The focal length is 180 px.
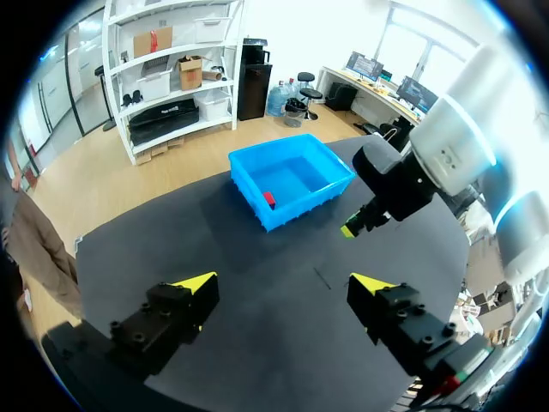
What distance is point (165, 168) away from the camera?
130.2 centimetres

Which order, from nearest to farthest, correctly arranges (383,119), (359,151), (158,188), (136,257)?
(359,151) < (136,257) < (158,188) < (383,119)

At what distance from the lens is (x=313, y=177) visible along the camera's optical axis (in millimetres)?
441

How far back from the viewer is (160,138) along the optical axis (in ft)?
4.25

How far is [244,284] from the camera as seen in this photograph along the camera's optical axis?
0.892 feet

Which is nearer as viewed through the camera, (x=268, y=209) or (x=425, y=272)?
(x=268, y=209)

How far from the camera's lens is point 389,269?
0.33 metres

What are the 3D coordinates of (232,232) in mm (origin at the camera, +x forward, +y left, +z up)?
(323, 92, -41)

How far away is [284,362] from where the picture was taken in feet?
0.67

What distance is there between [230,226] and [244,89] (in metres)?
1.81

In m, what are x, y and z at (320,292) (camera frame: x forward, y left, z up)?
(0.284, -0.065, -0.142)

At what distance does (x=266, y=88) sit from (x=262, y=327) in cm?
210.0

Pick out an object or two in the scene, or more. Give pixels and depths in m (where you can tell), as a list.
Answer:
- box (292,176): 0.429 m
- red cube (268,198)

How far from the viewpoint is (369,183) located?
0.707ft

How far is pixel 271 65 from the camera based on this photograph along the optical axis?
56.30 inches

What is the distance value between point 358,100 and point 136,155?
323.2 centimetres

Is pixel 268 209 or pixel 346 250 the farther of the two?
pixel 346 250

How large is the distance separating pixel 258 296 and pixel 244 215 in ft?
0.52
